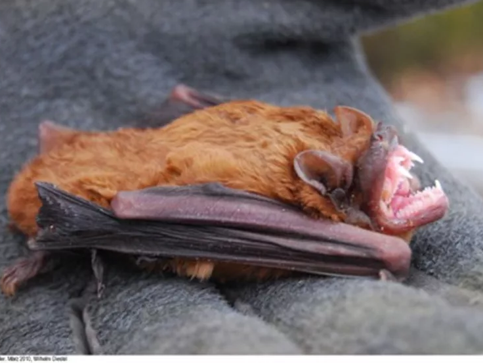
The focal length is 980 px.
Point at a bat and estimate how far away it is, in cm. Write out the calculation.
Location: (226, 193)
Edges: (9, 196), (442, 193)
Apparent size = sqrt((442 - 9)^2 + (196 - 193)^2) = 433 px
True size: about 8.0 cm
Depth = focal length * true size / apparent size = 980 * 8.0 / 433 = 18.1 cm
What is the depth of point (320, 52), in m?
0.249
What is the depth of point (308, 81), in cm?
24.1
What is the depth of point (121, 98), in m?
0.242
